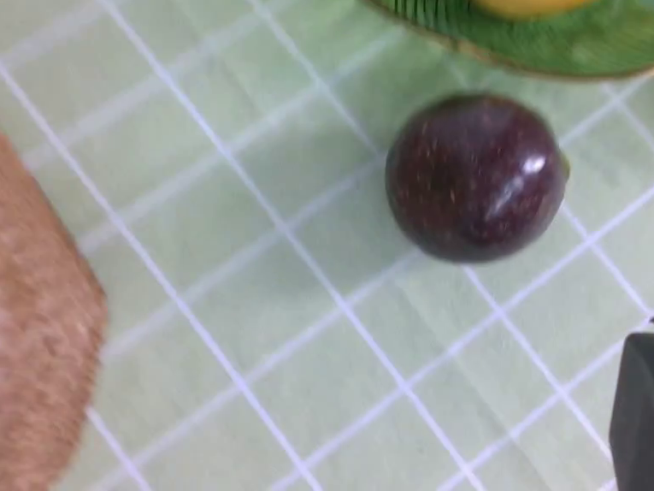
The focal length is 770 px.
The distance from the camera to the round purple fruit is 10 inches.
